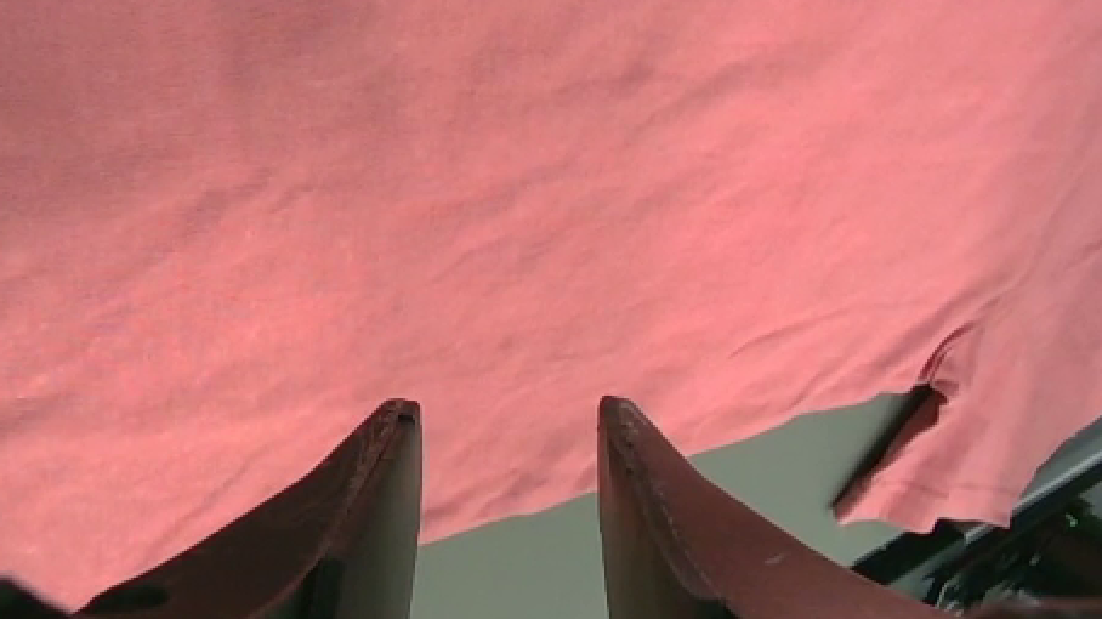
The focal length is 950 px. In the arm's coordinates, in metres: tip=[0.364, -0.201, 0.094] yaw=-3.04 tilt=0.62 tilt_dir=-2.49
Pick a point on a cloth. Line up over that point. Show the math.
Cloth: pixel (226, 81)
Spot straight below the gripper: (323, 228)
Offset right in the picture ≈ -0.016 m
Offset up in the picture ≈ 0.037 m
Picture right, in the arm's axes = (cos(yaw), sin(yaw)) = (cos(-3.04), sin(-3.04)) = (-0.995, -0.101)
Picture up, in the arm's axes = (-sin(yaw), cos(yaw)) = (0.101, -0.995)
Move = offset right × picture right + offset up × picture up = -0.016 × (-0.995, -0.101) + 0.037 × (0.101, -0.995) = (0.020, -0.035) m
Goal = tip + move = (0.364, -0.201) + (0.020, -0.035) = (0.384, -0.236) m
Length of the move = √(0.020² + (-0.035)²) = 0.040 m
Already lined up (within 0.02 m)? 0.040 ≥ 0.02, so no
